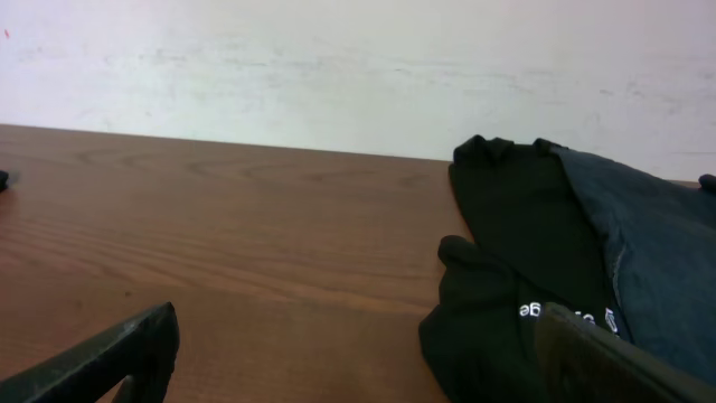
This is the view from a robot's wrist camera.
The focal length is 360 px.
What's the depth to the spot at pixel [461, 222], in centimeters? 44.7 cm
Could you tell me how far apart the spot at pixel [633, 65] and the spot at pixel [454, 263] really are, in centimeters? 39.9 cm
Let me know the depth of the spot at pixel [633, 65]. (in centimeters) 49.3 cm
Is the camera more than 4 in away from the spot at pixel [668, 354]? yep
